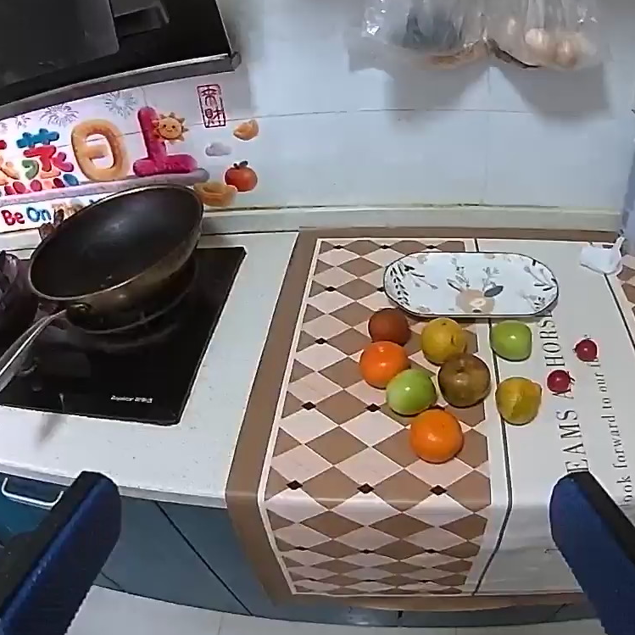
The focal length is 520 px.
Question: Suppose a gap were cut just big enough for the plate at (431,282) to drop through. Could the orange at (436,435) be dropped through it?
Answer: yes

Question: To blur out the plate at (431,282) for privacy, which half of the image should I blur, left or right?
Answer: right

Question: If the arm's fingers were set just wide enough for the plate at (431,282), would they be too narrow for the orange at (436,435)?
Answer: no

